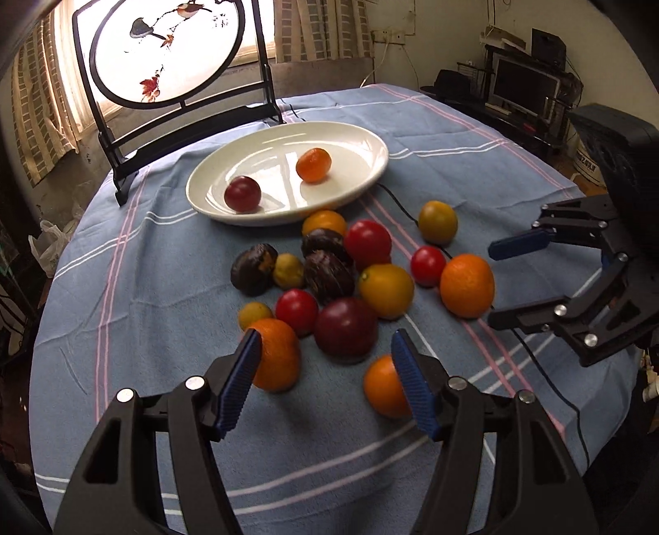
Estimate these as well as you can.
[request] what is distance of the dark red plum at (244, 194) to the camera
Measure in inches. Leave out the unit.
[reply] 9.3
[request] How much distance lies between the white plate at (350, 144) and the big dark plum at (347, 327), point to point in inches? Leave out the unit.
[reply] 11.5
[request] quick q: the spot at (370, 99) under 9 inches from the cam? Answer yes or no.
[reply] no
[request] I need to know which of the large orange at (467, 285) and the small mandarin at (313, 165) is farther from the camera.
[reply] small mandarin
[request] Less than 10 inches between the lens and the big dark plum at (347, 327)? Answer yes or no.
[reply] yes
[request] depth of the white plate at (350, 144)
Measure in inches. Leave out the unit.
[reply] 13.2
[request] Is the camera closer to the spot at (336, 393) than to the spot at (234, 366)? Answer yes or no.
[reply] no
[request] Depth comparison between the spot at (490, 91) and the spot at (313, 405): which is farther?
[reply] spot at (490, 91)
